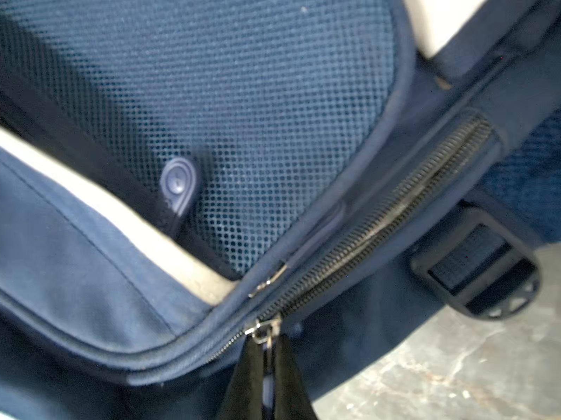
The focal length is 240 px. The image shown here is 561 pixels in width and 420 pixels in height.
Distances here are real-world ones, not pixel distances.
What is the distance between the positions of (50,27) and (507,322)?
0.244 meters

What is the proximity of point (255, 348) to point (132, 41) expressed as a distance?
0.346 feet

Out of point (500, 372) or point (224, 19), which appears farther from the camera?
point (500, 372)

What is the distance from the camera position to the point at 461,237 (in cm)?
10.8

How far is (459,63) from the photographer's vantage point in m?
0.079

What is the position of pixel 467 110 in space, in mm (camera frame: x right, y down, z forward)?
(66, -33, 87)

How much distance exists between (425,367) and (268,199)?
14.5 centimetres

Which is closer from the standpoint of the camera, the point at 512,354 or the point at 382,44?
the point at 382,44

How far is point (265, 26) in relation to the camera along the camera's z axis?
0.230ft

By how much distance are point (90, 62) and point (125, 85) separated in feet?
0.051

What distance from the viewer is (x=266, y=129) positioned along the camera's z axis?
2.88 inches

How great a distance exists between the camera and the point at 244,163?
0.246ft

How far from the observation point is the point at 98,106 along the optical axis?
0.257 ft

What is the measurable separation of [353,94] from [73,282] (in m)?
0.111

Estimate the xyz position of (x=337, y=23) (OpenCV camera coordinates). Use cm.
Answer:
(1.6, -4.9, 6.6)

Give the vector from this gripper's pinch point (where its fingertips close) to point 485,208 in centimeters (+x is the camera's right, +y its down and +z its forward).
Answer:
(9.8, -5.1, 1.6)

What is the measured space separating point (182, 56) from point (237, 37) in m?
0.019

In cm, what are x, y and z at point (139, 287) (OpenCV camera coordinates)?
(-5.0, 2.6, 8.2)

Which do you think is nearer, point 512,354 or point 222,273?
point 222,273

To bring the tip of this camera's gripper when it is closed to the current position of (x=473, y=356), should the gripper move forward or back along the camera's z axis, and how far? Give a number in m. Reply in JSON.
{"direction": "forward", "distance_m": 0.046}

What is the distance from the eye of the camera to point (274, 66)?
0.071 m

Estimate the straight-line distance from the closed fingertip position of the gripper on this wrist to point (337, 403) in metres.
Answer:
0.100

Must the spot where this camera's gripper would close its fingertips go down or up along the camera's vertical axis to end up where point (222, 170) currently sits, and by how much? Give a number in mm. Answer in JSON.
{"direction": "up", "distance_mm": 62}

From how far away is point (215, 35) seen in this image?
7.3 centimetres

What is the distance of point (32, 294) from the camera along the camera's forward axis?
8.0 cm
